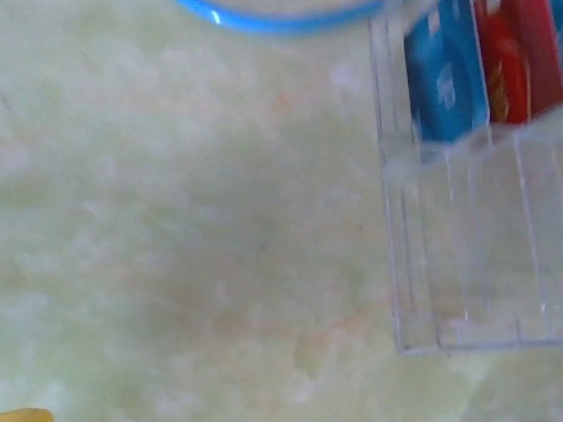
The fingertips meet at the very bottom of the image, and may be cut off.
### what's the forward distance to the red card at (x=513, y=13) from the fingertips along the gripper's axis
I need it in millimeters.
approximately 204 mm

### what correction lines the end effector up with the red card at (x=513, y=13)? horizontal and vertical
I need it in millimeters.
right 99 mm, then up 53 mm

